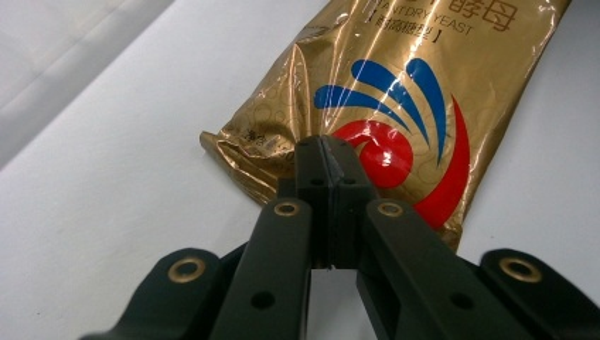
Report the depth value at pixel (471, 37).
94 millimeters
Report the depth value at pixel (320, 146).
90 millimeters
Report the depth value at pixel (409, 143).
90 millimeters
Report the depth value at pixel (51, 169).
117 millimeters
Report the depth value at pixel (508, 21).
95 millimeters
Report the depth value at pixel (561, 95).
132 millimeters
